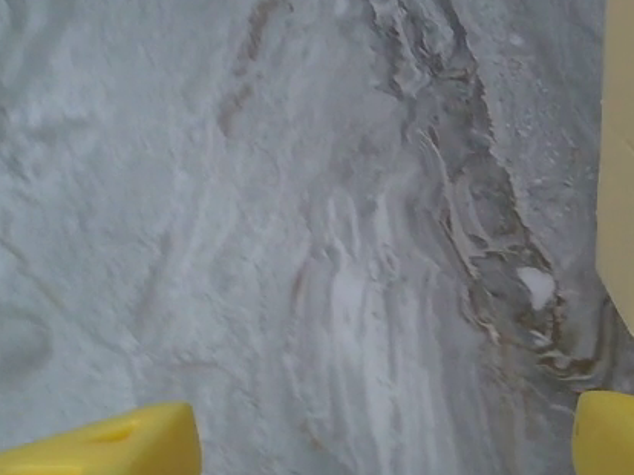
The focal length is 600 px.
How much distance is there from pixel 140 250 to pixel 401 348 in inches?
4.46

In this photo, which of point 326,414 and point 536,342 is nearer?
point 326,414

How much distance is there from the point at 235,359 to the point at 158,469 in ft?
0.494

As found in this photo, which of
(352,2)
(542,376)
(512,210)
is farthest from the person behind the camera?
(352,2)

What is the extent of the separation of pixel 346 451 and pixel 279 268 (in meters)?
0.078

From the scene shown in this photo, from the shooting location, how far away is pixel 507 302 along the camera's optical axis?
0.878 feet

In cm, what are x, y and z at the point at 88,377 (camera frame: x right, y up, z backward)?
(-7.9, -4.9, -22.1)

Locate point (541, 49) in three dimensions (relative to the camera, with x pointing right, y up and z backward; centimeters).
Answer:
(14.6, 12.2, -37.0)

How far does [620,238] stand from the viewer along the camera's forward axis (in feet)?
0.568

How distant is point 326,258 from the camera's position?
0.862 feet

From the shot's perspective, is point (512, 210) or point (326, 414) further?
point (512, 210)

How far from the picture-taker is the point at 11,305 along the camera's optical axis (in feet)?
0.753

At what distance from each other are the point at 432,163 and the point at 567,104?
111 millimetres

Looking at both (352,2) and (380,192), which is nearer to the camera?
(380,192)

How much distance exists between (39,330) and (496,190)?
21.3 cm

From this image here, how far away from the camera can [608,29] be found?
0.163m

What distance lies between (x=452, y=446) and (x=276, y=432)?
6.7 cm

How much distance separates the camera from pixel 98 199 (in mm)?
258

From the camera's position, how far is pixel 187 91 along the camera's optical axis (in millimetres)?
297

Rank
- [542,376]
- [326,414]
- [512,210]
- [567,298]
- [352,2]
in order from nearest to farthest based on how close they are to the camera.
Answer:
[326,414], [542,376], [567,298], [512,210], [352,2]

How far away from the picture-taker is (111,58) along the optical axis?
29.8 centimetres

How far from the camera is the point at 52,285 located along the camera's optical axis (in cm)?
23.6

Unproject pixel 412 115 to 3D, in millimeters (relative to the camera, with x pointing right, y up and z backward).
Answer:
(52, 66, -317)
